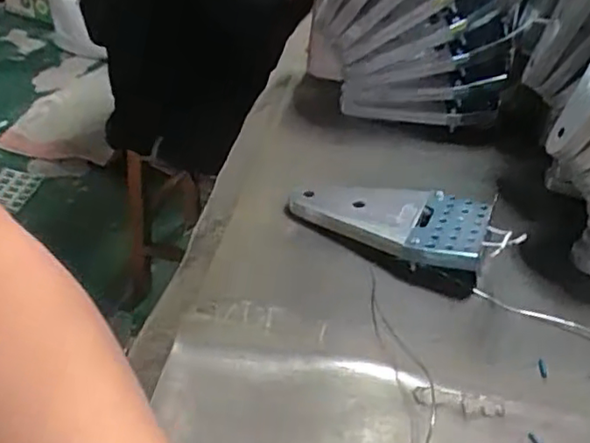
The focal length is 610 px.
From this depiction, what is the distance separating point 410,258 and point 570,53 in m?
0.186

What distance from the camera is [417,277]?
0.381 m

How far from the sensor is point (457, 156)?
52.6cm

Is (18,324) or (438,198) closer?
(18,324)

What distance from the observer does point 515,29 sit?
1.638 ft

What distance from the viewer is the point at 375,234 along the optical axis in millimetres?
389

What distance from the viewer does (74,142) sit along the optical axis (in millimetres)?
1838

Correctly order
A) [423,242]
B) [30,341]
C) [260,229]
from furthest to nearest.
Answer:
[260,229], [423,242], [30,341]

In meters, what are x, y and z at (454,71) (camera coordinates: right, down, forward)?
(0.131, -0.123, 0.503)

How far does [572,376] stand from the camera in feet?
1.088

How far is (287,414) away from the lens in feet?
0.958

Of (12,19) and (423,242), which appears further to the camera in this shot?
(12,19)

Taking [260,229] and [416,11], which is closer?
[260,229]

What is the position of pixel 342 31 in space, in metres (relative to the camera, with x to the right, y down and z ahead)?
(0.041, -0.163, 0.524)

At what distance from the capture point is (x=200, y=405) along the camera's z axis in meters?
0.293

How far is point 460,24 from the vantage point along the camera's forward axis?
482 millimetres

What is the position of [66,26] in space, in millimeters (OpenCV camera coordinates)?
(-810, -689, 2171)

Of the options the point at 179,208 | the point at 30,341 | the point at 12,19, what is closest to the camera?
the point at 30,341

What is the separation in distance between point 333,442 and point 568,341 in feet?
0.526

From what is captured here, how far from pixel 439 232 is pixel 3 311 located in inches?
10.04

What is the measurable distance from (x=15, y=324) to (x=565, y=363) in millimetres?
280

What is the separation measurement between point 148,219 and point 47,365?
53.24 inches

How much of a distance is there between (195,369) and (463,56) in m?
0.335
